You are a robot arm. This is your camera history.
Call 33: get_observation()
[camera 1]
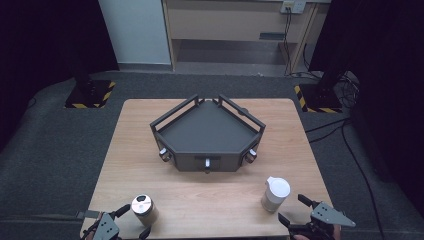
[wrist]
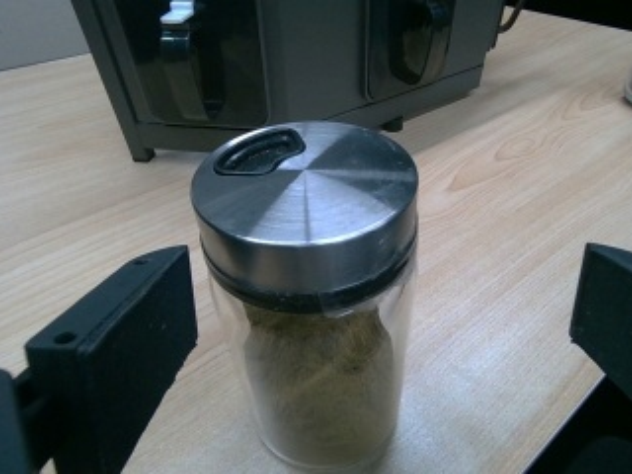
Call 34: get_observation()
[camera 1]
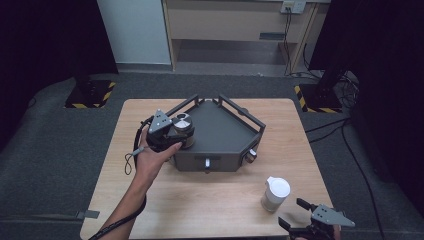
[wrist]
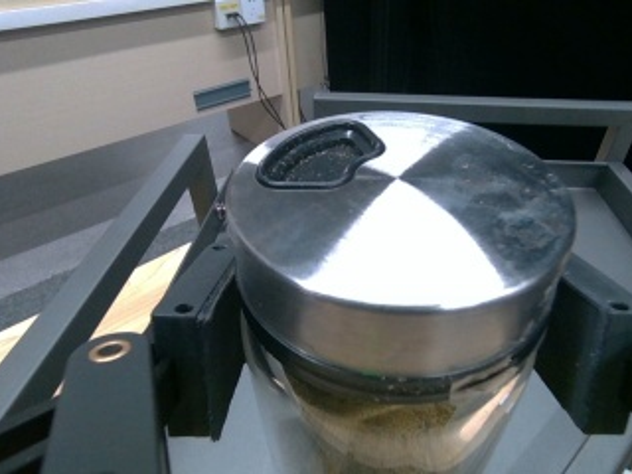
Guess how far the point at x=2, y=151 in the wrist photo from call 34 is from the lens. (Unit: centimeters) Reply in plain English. The distance from the camera to the point at x=2, y=151 in the wrist photo from call 34 is 118.5 cm.
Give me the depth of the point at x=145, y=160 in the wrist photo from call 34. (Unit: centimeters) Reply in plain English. From the lens, the point at x=145, y=160 in the wrist photo from call 34 is about 192.9 cm away.
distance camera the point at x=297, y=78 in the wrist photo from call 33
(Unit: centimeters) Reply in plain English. The point at x=297, y=78 in the wrist photo from call 33 is at a depth of 28.8 cm.
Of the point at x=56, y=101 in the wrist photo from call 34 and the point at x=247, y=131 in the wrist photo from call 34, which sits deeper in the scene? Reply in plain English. Looking at the point at x=56, y=101 in the wrist photo from call 34 and the point at x=247, y=131 in the wrist photo from call 34, the one further back is the point at x=247, y=131 in the wrist photo from call 34.
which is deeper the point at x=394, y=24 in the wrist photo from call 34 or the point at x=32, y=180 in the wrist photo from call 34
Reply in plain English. Measured from the camera, the farther of the point at x=394, y=24 in the wrist photo from call 34 and the point at x=32, y=180 in the wrist photo from call 34 is the point at x=32, y=180 in the wrist photo from call 34.
